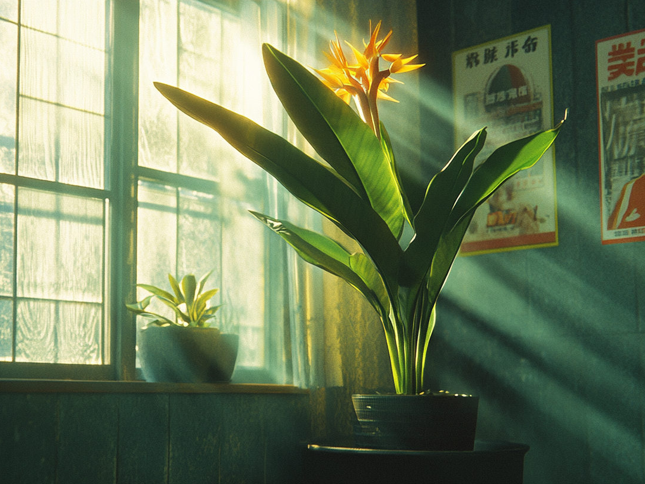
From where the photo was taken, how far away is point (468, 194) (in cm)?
137

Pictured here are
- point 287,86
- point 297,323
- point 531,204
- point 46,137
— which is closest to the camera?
point 287,86

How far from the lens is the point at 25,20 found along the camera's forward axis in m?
1.61

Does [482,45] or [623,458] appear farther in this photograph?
[482,45]

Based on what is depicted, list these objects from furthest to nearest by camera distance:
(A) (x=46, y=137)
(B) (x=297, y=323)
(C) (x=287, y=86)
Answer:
(B) (x=297, y=323) > (A) (x=46, y=137) > (C) (x=287, y=86)

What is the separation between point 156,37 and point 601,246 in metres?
1.56

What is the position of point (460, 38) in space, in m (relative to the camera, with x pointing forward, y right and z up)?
(2.68, 0.54, 0.80)

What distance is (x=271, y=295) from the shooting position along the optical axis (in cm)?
206

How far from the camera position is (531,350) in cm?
239

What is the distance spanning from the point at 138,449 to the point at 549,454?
1426 mm

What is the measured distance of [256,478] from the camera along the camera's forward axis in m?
1.84

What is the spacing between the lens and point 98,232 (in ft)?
5.58

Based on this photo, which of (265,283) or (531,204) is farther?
(531,204)

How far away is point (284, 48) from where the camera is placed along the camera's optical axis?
7.10 ft

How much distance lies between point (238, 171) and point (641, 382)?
141cm

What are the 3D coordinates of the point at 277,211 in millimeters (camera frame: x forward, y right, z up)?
(2033, -135, 92)

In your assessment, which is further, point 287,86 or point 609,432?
point 609,432

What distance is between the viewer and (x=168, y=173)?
1901 millimetres

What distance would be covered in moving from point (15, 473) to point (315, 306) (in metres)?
0.97

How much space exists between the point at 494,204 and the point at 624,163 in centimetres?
45

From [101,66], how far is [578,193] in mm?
1595

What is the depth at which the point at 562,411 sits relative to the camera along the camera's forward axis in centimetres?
230

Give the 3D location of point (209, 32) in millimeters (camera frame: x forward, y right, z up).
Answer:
(2053, -346, 640)
